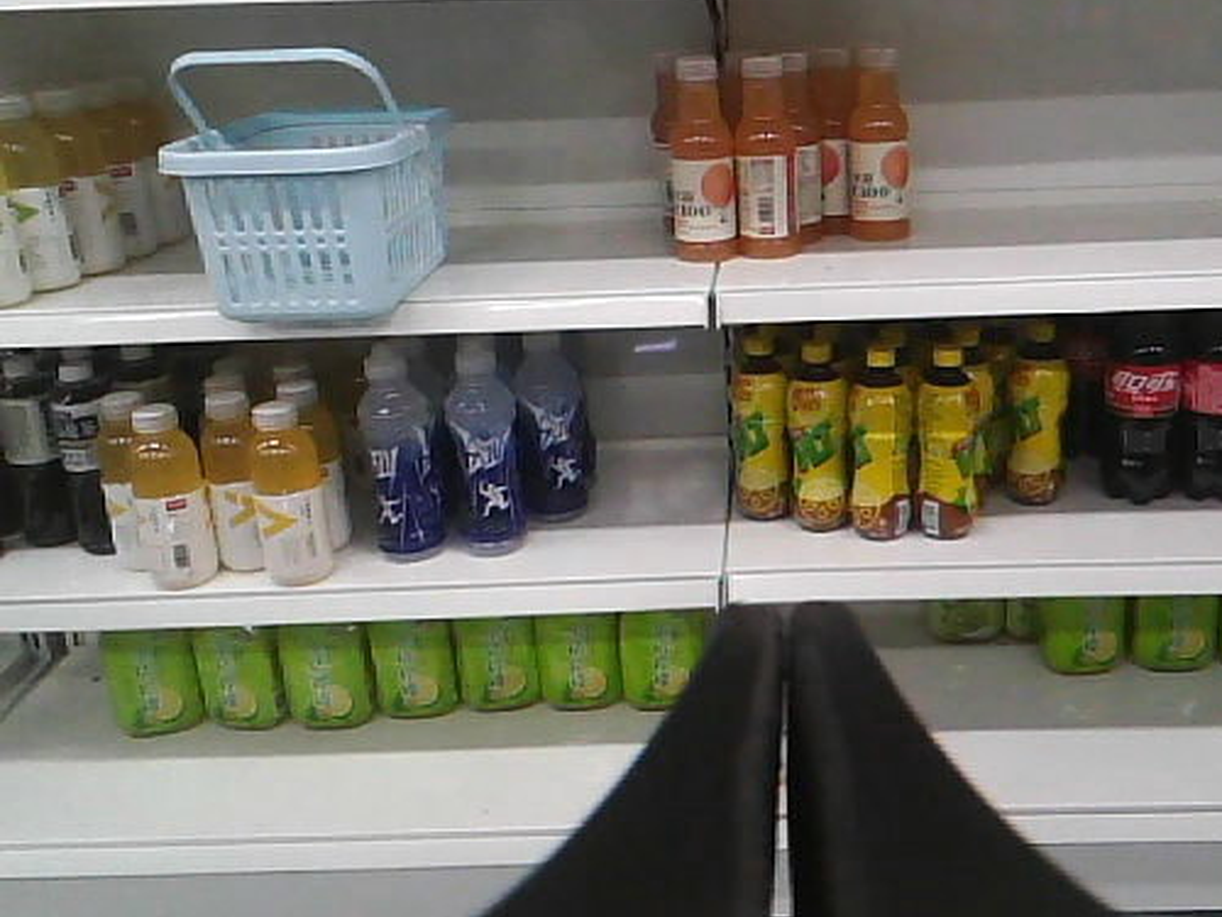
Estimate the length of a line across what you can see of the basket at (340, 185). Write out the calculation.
Actual size: about 23.9 cm
Endpoints: (184, 185), (441, 185)
Apparent size = 441 - 184 = 257 px
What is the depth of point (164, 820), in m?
1.286
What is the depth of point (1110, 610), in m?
1.433
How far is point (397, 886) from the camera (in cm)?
129.6
